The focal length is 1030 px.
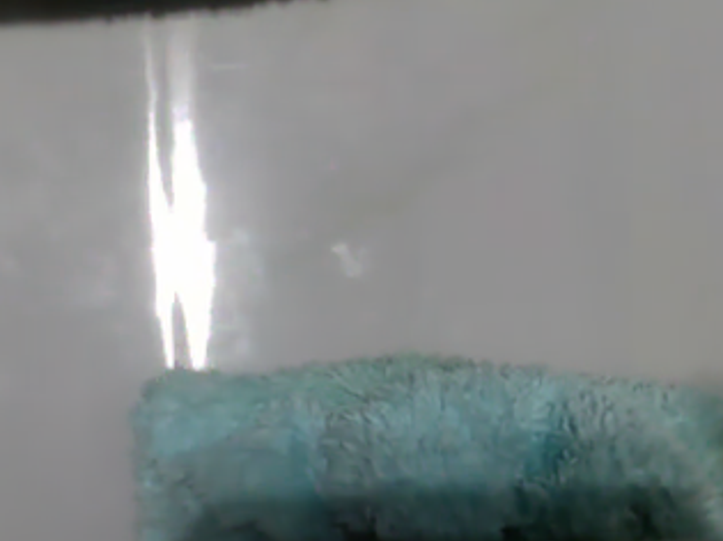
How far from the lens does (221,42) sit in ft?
0.80

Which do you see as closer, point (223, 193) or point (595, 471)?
point (595, 471)

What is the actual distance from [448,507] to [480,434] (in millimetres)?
12

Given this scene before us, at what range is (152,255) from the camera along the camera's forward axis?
0.23 metres

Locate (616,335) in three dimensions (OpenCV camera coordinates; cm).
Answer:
(5.9, 1.5, 24.9)

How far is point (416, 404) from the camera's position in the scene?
165mm

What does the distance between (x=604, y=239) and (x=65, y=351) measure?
128mm

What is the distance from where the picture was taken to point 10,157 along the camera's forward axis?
23.3 cm

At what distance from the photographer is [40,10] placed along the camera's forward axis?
0.779 feet

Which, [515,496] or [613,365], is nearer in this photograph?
[515,496]

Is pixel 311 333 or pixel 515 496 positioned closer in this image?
pixel 515 496

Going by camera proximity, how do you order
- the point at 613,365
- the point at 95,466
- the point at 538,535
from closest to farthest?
the point at 538,535 → the point at 95,466 → the point at 613,365

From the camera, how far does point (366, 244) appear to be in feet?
0.80

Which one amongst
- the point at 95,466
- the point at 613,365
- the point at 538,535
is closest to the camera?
the point at 538,535

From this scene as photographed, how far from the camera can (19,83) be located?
0.23m

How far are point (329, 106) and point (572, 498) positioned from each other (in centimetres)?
11.8

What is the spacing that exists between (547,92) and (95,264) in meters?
0.11

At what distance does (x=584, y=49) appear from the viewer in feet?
0.84

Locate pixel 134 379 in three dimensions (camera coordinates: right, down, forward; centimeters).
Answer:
(-5.2, 2.5, 23.2)

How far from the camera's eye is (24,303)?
23.0cm

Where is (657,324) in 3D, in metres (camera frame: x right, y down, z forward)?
(0.068, 0.013, 0.251)

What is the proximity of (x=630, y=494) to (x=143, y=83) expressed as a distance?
0.14 meters

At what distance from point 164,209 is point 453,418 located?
10.2cm
